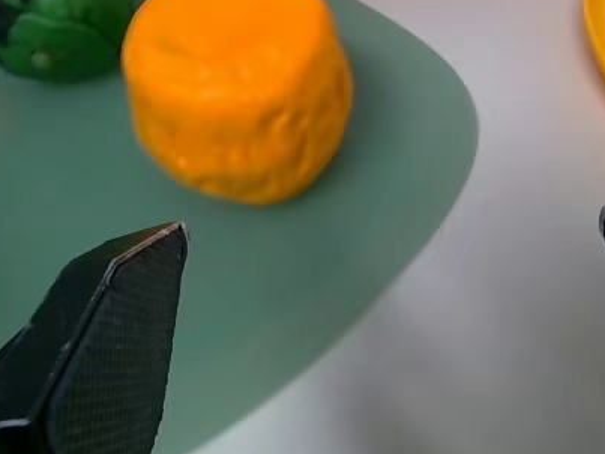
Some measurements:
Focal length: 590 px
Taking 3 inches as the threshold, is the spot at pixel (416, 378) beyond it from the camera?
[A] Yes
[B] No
[A]
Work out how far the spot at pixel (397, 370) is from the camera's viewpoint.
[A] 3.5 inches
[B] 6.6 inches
[B]
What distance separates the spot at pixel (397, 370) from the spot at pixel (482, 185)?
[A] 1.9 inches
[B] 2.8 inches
[B]
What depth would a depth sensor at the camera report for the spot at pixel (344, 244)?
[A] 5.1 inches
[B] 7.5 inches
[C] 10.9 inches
[B]
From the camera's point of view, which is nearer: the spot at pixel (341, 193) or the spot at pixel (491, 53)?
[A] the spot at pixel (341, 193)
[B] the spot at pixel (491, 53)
[A]
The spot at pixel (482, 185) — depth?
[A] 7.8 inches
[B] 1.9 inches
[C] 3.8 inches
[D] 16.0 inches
[A]
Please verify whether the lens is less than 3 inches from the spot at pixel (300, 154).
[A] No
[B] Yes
[A]
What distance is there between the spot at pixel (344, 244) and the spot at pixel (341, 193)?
0.8 inches
